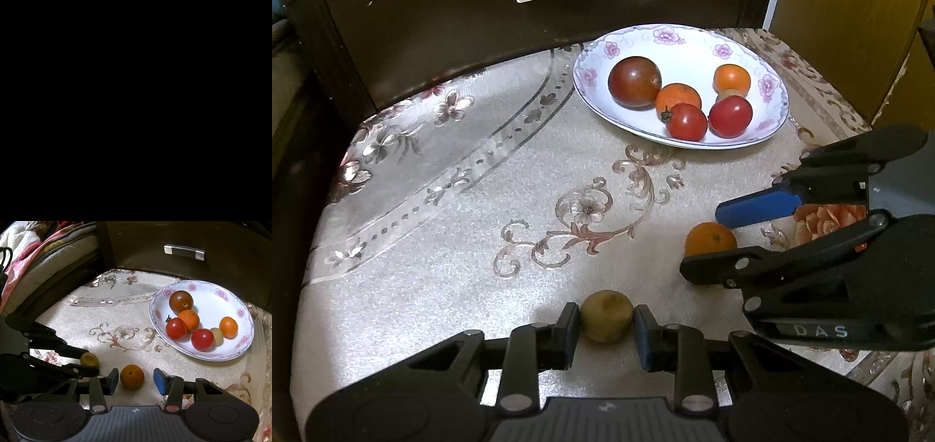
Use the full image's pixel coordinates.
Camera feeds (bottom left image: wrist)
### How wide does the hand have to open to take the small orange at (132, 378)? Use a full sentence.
A grasp on the small orange at (132, 378) requires a jaw opening of about 3.0cm.

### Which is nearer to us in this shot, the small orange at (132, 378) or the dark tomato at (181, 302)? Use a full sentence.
Depth-wise, of the small orange at (132, 378) and the dark tomato at (181, 302), the nearer is the small orange.

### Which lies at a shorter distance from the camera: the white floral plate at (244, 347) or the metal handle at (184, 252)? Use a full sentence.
Depth-wise, of the white floral plate at (244, 347) and the metal handle at (184, 252), the nearer is the white floral plate.

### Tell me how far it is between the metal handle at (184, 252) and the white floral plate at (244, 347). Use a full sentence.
The estimated distance from the white floral plate at (244, 347) to the metal handle at (184, 252) is 21.1cm.

